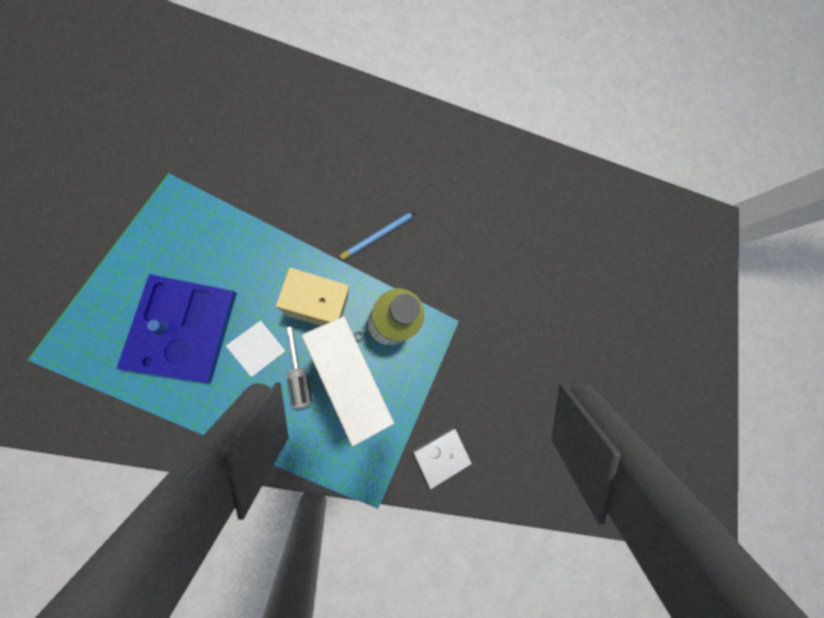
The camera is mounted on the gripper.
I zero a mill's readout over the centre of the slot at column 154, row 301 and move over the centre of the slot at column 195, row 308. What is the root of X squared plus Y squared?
4.5 centimeters

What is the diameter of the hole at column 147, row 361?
1.1 centimeters

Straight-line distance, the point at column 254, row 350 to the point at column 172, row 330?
9.2 centimeters

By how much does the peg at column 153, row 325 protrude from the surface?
2.1 centimeters

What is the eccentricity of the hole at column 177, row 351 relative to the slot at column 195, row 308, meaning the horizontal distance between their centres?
5.3 centimeters

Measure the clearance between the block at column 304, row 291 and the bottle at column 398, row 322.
3.3 centimeters

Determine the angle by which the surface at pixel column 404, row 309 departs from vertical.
90°

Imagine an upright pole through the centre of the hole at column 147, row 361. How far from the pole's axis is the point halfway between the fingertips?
24.4 centimeters

